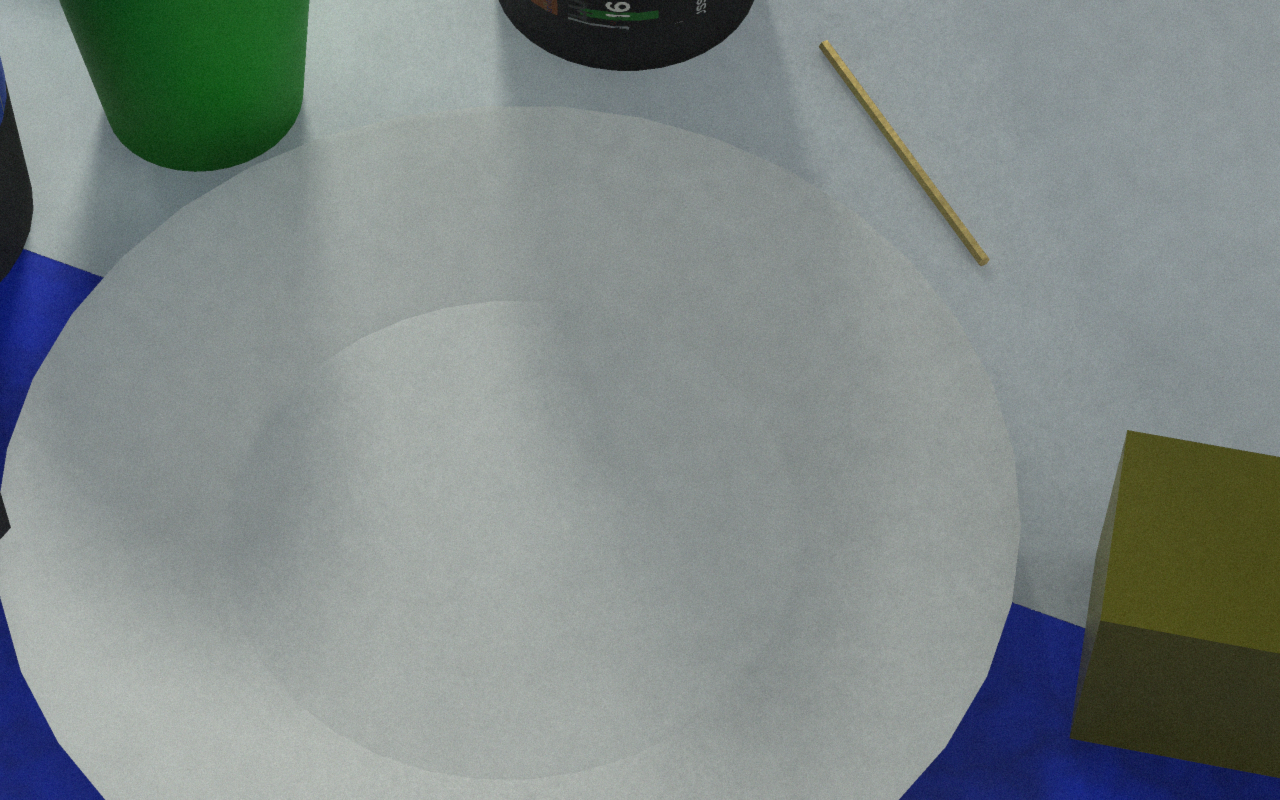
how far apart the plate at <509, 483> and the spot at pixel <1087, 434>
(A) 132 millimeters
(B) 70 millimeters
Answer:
(A) 132 millimeters
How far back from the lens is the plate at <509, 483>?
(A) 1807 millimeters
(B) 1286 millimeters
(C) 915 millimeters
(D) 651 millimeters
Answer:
(D) 651 millimeters
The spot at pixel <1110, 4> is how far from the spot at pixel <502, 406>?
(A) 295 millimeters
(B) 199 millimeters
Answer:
(B) 199 millimeters
